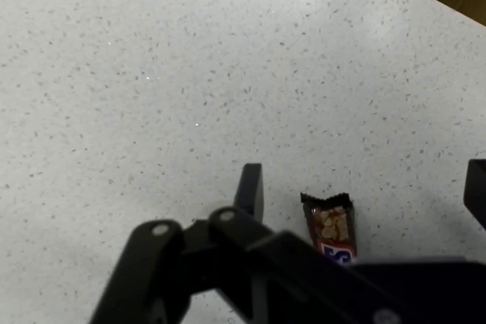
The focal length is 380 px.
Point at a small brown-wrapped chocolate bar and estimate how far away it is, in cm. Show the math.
Position in the image: (329, 213)
Opposite edges: (309, 229), (353, 226)
Apparent size = √((353 - 309)² + (229 - 226)²) = 44 px
Actual size ≈ 3.0 cm
Distance = focal length · actual size / apparent size = 380 · 3.0 / 44 = 25.9 cm
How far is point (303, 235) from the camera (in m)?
0.271
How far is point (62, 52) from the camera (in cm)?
26.1
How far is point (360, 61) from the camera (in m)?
0.257
